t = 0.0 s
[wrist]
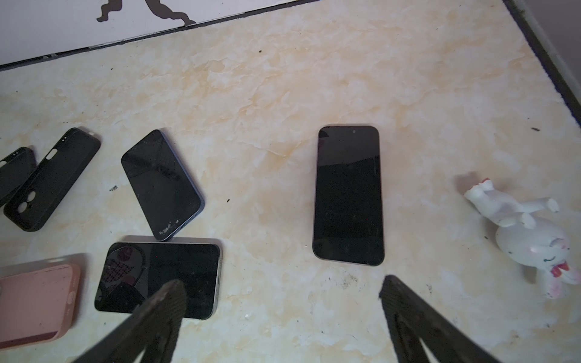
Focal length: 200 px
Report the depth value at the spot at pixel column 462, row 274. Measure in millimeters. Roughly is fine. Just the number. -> 188
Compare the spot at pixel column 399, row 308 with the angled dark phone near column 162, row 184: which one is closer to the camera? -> spot at pixel column 399, row 308
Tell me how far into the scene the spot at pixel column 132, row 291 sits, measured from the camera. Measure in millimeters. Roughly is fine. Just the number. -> 233
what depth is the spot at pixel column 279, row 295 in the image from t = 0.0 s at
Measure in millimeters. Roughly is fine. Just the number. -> 210
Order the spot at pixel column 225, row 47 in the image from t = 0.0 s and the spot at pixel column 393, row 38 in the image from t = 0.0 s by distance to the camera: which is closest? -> spot at pixel column 393, row 38 in the image from t = 0.0 s
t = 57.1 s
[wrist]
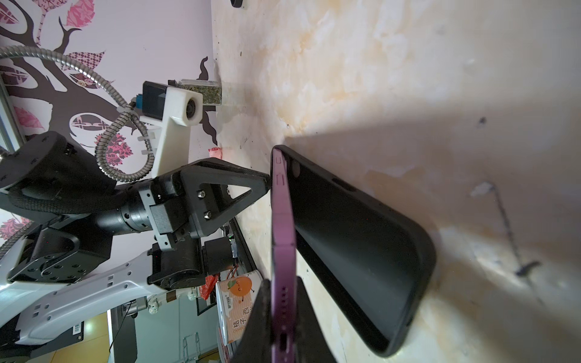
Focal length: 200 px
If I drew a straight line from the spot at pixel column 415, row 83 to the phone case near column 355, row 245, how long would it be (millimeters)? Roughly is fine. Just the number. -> 83
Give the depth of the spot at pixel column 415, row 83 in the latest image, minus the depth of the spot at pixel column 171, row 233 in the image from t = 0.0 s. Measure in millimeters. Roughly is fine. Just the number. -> -165
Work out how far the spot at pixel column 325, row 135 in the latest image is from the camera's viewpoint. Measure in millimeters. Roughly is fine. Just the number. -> 139
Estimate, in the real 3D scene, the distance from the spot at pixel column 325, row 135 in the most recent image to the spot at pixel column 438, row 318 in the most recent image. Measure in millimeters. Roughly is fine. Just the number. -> 103
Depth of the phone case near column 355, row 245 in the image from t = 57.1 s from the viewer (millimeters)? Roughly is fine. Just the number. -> 119
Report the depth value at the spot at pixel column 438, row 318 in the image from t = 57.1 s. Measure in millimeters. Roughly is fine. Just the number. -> 84
